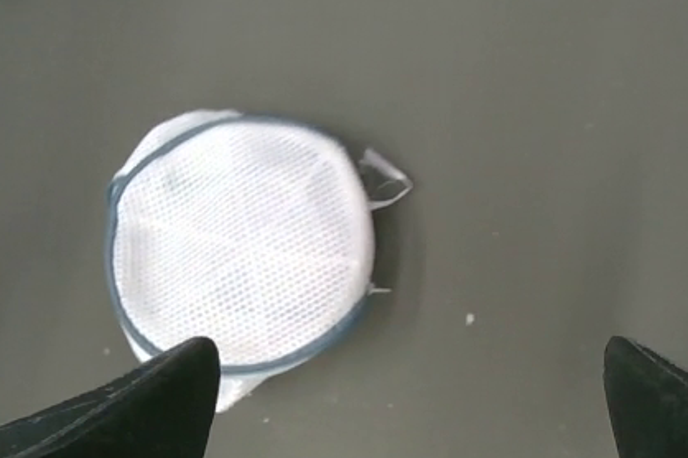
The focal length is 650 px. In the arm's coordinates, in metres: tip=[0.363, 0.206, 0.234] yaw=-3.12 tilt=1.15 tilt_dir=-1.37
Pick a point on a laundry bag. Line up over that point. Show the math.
Laundry bag: pixel (241, 234)
Going straight down, the gripper lands at: (562, 393)
Offset right in the picture: about -0.170 m
Offset up in the picture: about 0.090 m
Picture right, in the arm's axes = (cos(yaw), sin(yaw)) = (cos(-3.12), sin(-3.12)) = (-1.000, -0.022)
Picture up, in the arm's axes = (-sin(yaw), cos(yaw)) = (0.022, -1.000)
Move = offset right * picture right + offset up * picture up = -0.170 * (-1.000, -0.022) + 0.090 * (0.022, -1.000) = (0.172, -0.086) m
Goal = tip + move = (0.363, 0.206) + (0.172, -0.086) = (0.535, 0.120) m
Distance to move = sqrt(0.172^2 + (-0.086)^2) = 0.192 m
Lined up already (within 0.02 m)? 0.192 >= 0.02, so no
